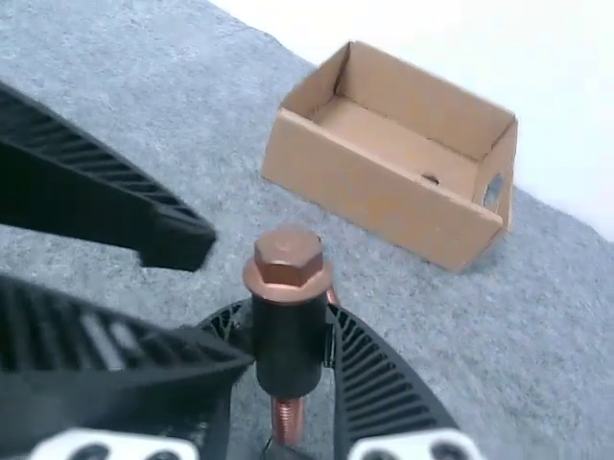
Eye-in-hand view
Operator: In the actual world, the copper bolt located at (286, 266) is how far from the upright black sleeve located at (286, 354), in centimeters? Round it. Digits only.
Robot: 3
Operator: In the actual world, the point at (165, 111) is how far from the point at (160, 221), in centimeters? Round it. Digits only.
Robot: 32
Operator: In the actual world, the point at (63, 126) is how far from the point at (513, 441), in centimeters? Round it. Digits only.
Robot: 30
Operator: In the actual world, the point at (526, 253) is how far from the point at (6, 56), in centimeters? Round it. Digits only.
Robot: 50
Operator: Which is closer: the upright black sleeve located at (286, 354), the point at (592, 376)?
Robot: upright black sleeve located at (286, 354)
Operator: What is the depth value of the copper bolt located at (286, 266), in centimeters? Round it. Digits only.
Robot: 9
